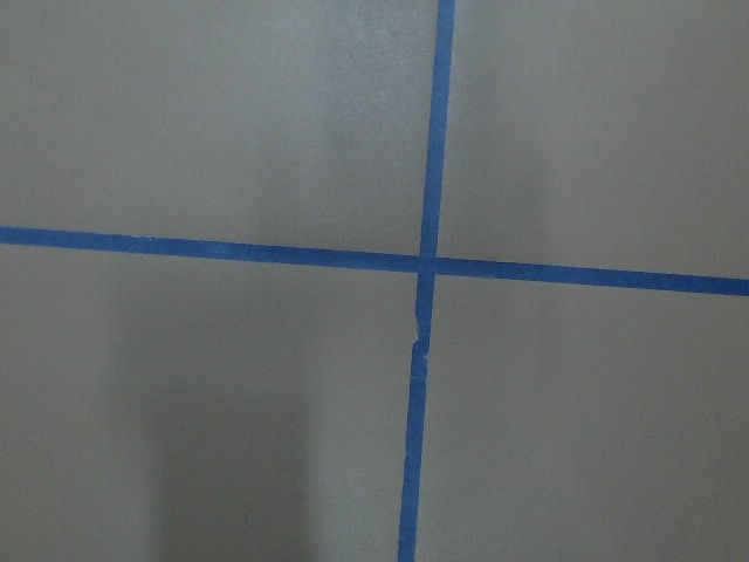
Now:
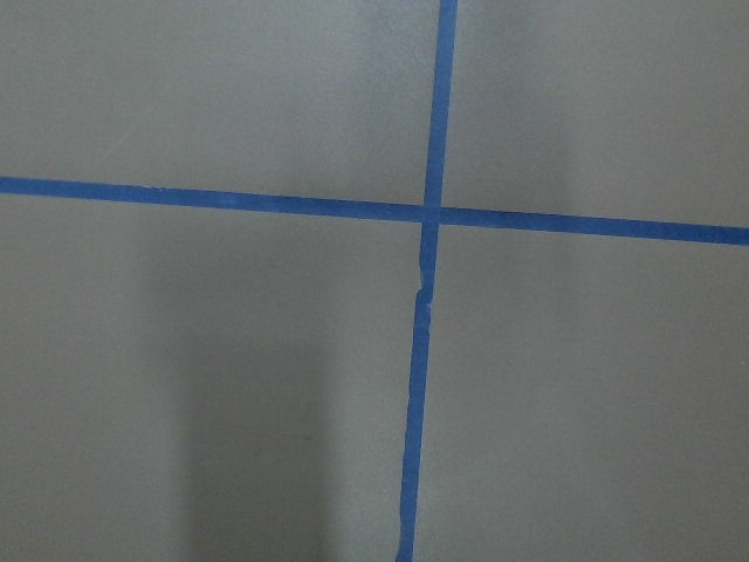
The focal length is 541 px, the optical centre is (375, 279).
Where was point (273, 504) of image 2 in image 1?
out of view
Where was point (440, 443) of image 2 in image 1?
[438, 499]
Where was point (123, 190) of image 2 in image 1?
[110, 239]
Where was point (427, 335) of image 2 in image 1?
[424, 387]
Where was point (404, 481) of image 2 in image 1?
[401, 540]
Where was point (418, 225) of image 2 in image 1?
[414, 276]
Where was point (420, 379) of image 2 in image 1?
[417, 433]
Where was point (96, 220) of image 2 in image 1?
[81, 270]
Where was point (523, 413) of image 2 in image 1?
[521, 466]
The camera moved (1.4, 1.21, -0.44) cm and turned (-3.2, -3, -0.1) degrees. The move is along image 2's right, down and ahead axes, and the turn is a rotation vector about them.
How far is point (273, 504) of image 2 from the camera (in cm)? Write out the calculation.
In image 1: out of view, so can't triangulate
Depth by eye ≈ 32.8 cm
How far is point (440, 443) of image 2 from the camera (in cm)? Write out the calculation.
In image 1: (438, 499)
Lens distortion: small
With the camera's turn undone = (438, 499) rotated by (3.2, 3, 0.1) degrees = (465, 466)
Disparity in x = 465 - 440 = 25 px
Pixels from centre = 465 - 375 = 90 px
Depth = (focal length × move right - pixels from centre × move ahead) / disparity = (541 × 1.4 - 90 × (-0.44)) / 25 = (757.4 - (-39.6)) / 25 = 797 / 25 = 31.9 cm
